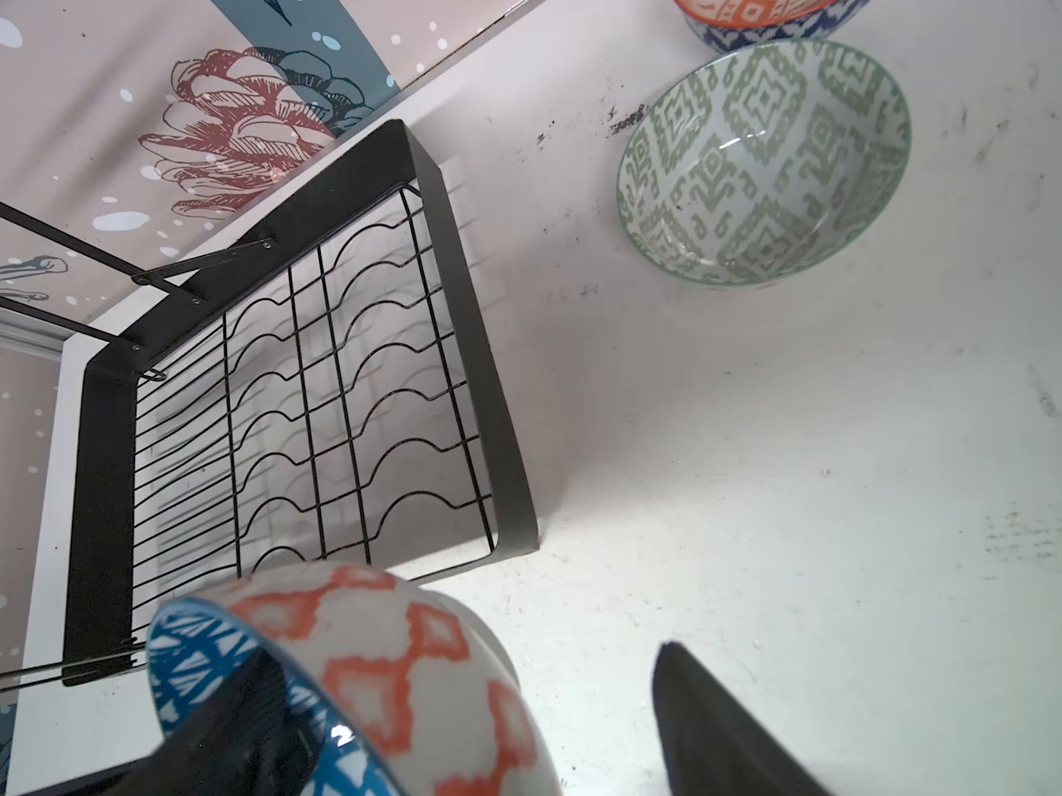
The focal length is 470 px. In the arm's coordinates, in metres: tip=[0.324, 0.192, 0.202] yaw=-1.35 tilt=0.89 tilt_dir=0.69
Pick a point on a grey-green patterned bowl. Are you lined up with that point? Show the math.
Grey-green patterned bowl: pixel (769, 151)
Spot straight below the gripper: (463, 667)
Error right in the picture ≈ 0.098 m
Error up in the picture ≈ 0.217 m
Picture right, in the arm's axes = (cos(yaw), sin(yaw)) = (cos(-1.35), sin(-1.35)) = (0.219, -0.976)
Picture up, in the arm's axes = (-sin(yaw), cos(yaw)) = (0.976, 0.219)
Move = error right × picture right + error up × picture up = 0.098 × (0.219, -0.976) + 0.217 × (0.976, 0.219) = (0.233, -0.048) m
Goal = tip + move = (0.324, 0.192) + (0.233, -0.048) = (0.557, 0.144) m
Length of the move = √(0.233² + (-0.048)²) = 0.238 m
Lined up (within 0.02 m)? 0.238 ≥ 0.02, so no
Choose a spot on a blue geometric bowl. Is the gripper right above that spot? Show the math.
Blue geometric bowl: pixel (820, 21)
Spot straight below the gripper: (463, 667)
Error right in the picture ≈ 0.122 m
Error up in the picture ≈ 0.253 m
Picture right, in the arm's axes = (cos(yaw), sin(yaw)) = (cos(-1.35), sin(-1.35)) = (0.219, -0.976)
Picture up, in the arm's axes = (-sin(yaw), cos(yaw)) = (0.976, 0.219)
Move = error right × picture right + error up × picture up = 0.122 × (0.219, -0.976) + 0.253 × (0.976, 0.219) = (0.274, -0.064) m
Goal = tip + move = (0.324, 0.192) + (0.274, -0.064) = (0.598, 0.128) m
Length of the move = √(0.274² + (-0.064)²) = 0.281 m
Lined up (within 0.02 m)? 0.281 ≥ 0.02, so no
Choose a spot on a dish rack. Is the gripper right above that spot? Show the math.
Dish rack: pixel (298, 425)
Spot straight below the gripper: (463, 667)
Error right in the picture ≈ -0.242 m
Error up in the picture ≈ 0.113 m
Picture right, in the arm's axes = (cos(yaw), sin(yaw)) = (cos(-1.35), sin(-1.35)) = (0.219, -0.976)
Picture up, in the arm's axes = (-sin(yaw), cos(yaw)) = (0.976, 0.219)
Move = error right × picture right + error up × picture up = -0.242 × (0.219, -0.976) + 0.113 × (0.976, 0.219) = (0.057, 0.261) m
Goal = tip + move = (0.324, 0.192) + (0.057, 0.261) = (0.381, 0.453) m
Length of the move = √(0.057² + 0.261²) = 0.267 m
Lined up (within 0.02 m)? 0.267 ≥ 0.02, so no
